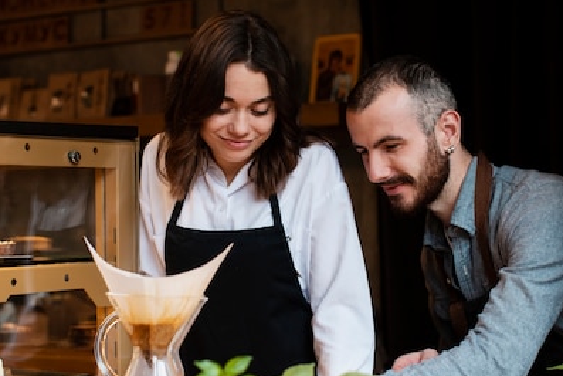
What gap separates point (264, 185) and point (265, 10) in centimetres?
265

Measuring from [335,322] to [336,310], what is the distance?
25mm

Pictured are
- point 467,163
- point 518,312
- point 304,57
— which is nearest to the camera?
point 518,312

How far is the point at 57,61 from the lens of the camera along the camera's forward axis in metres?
5.39

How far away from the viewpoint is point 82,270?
6.78ft

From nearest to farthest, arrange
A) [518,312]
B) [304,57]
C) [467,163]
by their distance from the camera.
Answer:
1. [518,312]
2. [467,163]
3. [304,57]

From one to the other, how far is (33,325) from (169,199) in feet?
1.20

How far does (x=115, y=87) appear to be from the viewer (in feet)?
16.5

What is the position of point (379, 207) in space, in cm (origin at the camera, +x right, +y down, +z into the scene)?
(35, 7, 392)

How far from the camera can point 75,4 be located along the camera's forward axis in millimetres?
5297

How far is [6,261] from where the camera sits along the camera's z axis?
1949mm

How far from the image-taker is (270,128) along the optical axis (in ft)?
6.89

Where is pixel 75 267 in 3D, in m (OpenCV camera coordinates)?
(-0.39, 0.15, 2.06)

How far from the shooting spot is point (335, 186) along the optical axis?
214 cm

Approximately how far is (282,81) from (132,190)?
37cm

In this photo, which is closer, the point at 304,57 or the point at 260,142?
the point at 260,142

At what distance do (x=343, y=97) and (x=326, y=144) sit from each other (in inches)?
81.6

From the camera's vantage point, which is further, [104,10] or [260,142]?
[104,10]

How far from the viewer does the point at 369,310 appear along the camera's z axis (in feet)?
6.86

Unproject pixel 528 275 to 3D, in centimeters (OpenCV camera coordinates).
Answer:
(46, 16, 201)

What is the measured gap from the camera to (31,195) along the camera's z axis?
6.75 feet

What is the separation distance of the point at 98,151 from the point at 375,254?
2.42 metres
